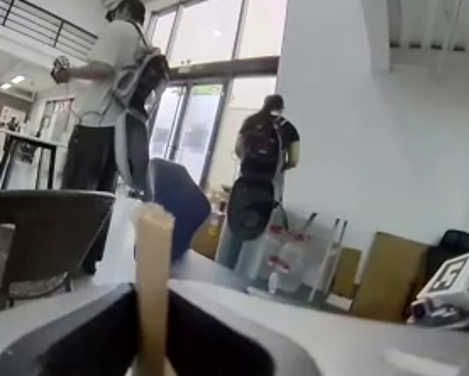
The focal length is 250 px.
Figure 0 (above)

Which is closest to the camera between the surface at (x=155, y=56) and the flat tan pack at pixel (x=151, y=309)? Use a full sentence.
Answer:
Checking the surface at (x=155, y=56) against the flat tan pack at pixel (x=151, y=309), the one with less depth is the flat tan pack at pixel (x=151, y=309).
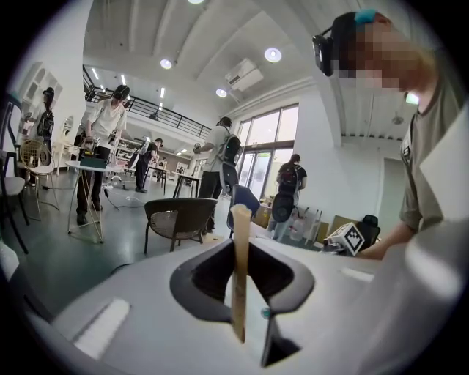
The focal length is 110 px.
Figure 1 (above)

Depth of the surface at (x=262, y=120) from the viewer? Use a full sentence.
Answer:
Relative to the camera, the surface at (x=262, y=120) sits at a depth of 4.45 meters.
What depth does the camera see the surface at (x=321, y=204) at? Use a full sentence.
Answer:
The distance from the camera to the surface at (x=321, y=204) is 2.21 meters.
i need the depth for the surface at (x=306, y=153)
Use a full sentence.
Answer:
Relative to the camera, the surface at (x=306, y=153) sits at a depth of 2.66 meters.
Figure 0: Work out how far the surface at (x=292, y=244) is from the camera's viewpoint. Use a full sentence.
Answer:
Relative to the camera, the surface at (x=292, y=244) sits at a depth of 2.51 meters.
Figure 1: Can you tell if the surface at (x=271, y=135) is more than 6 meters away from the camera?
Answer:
no
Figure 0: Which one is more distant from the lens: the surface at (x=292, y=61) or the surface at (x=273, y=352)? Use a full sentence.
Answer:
Between the surface at (x=273, y=352) and the surface at (x=292, y=61), the one that lies farther from the camera is the surface at (x=292, y=61).
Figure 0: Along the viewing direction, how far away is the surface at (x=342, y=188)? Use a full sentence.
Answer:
Seen from the camera, the surface at (x=342, y=188) lies at a depth of 2.79 meters.
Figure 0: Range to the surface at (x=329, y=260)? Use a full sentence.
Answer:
The surface at (x=329, y=260) sits 2.62 meters from the camera.
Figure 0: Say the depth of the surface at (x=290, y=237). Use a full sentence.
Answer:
From the lens, the surface at (x=290, y=237) is about 2.53 meters away.
